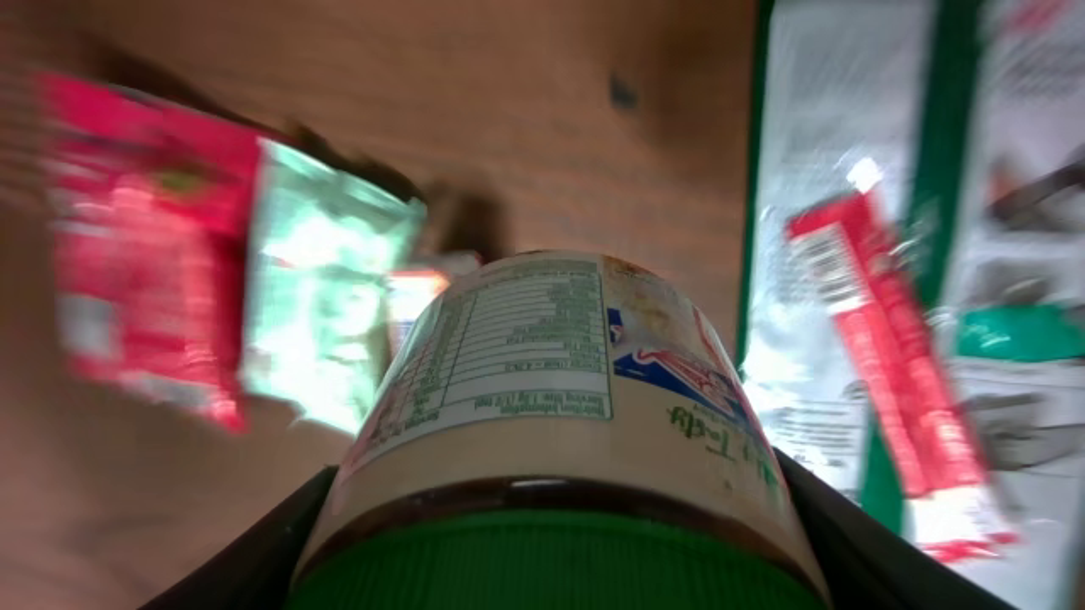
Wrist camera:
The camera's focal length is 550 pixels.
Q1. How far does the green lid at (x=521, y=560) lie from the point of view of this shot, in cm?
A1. 5.3 cm

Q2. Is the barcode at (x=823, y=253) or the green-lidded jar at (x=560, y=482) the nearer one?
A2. the green-lidded jar

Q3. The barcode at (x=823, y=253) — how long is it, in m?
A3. 0.033 m

